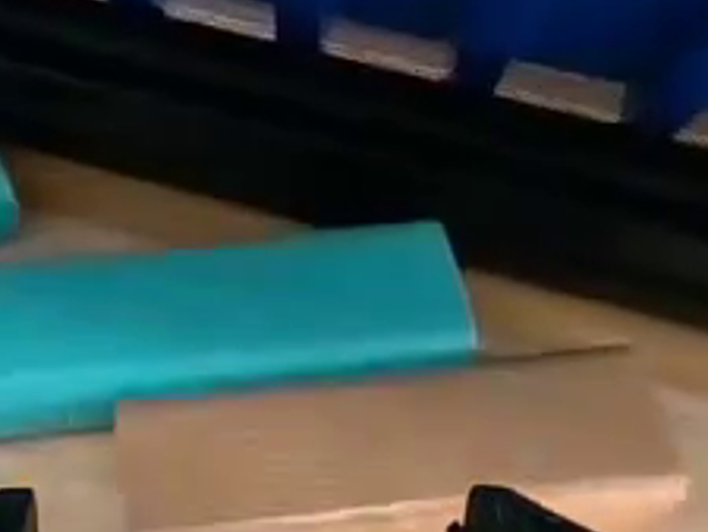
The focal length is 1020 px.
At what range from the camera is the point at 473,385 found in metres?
0.141

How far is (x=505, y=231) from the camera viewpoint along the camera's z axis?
16.9 centimetres

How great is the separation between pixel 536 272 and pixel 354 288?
0.038m

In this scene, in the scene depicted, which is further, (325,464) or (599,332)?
(599,332)

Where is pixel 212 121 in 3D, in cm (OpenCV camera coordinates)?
(-2.3, -2.3, 16.4)

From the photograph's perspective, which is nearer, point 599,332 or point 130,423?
point 130,423

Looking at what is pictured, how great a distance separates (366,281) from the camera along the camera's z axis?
0.150 metres

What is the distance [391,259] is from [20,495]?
0.237 feet

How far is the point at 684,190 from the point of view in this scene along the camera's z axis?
166 millimetres

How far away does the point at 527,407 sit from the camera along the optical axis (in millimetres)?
140

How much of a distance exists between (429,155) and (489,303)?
0.086 ft

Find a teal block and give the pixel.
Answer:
(206, 325)

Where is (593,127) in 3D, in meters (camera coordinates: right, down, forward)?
(0.035, -0.021, 0.168)

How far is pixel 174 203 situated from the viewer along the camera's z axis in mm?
172

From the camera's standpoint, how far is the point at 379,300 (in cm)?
14.8

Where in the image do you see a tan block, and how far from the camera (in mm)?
(394, 480), 131 mm

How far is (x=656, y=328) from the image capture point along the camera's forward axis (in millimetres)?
173

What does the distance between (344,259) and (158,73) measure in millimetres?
45
